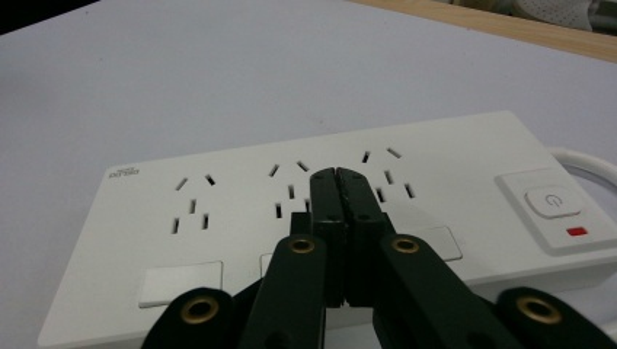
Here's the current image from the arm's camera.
Need the power button near [553, 201]'s length.
[A] 2.0 centimeters [B] 3.3 centimeters
[A]
How far off is the power button near [553, 201] from whoever took this picture?
[A] 6.9 centimeters [B] 22.1 centimeters [C] 12.3 centimeters [D] 3.8 centimeters
[C]
In this picture, how far from the camera is the power strip near [186, 223]?
[A] 3.3 centimeters [B] 13.2 centimeters [C] 5.3 centimeters [D] 8.3 centimeters
[B]
